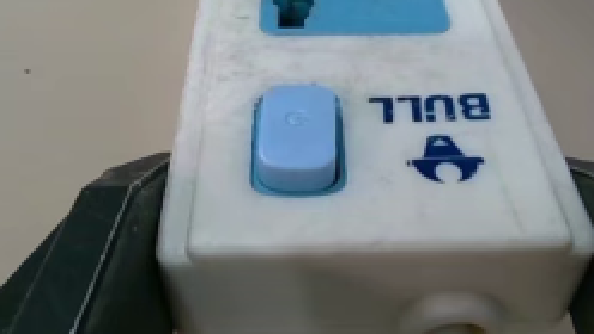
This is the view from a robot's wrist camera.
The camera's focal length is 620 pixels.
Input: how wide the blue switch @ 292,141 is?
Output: About 11 mm.
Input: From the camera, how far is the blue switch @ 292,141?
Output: About 78 mm.
